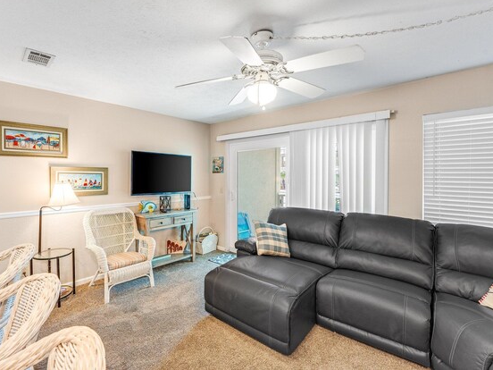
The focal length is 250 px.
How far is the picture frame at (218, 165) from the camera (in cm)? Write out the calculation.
Endpoints: (218, 156), (218, 173)
Physical span ≈ 33.3 cm
Span in pixels = 173 - 156 = 17 px
Depth = focal length * physical span / span in pixels = 250 * 33.3 / 17 = 489.7 cm
